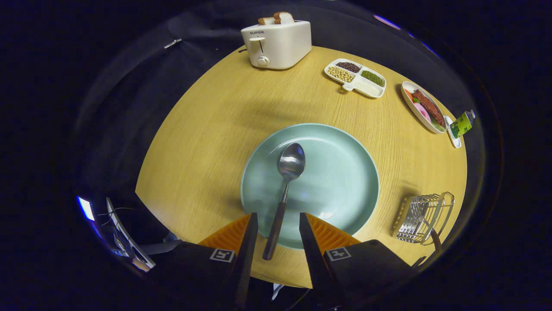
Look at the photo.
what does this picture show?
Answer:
it shows a gripper over a wooden table set with a plate and spoon, a toaster, some dishes of food and a wire rack.
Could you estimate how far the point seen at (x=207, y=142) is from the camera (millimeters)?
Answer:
264mm
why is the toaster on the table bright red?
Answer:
it isn't red, the toaster is white.
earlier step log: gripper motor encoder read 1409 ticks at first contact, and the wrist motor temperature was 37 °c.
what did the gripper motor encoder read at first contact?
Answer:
it read 1409 ticks.
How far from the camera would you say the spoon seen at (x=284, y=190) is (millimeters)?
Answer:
207mm
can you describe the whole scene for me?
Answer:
a wide-angle view looks down on a light wood table with a big pale green plate in the middle and a dark-handled spoon resting on it. around it are a white toaster with bread in it, a divided white dish of beans or grains, another dish of food and a metal wire rack. two orange and black gripper fingers reach in from the bottom, and the surroundings are dark.
